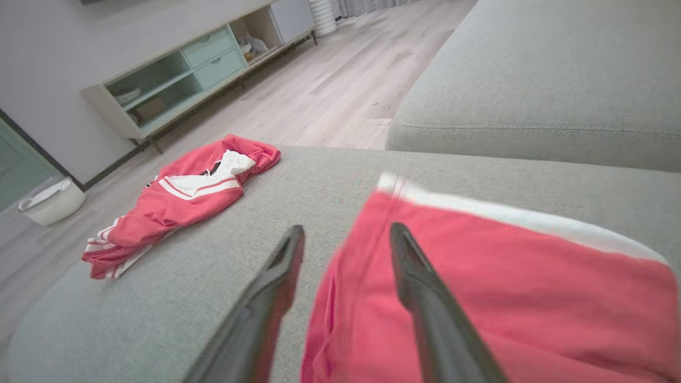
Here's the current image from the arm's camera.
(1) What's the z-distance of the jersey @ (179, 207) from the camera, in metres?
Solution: 0.360 m
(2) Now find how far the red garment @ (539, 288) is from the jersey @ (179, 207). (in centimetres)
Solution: 39.8 cm
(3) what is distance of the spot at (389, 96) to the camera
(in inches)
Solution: 56.6 in
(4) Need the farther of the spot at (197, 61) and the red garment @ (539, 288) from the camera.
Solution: The spot at (197, 61)
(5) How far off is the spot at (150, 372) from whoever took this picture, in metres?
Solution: 0.218 m
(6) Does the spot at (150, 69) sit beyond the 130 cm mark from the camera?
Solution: Yes
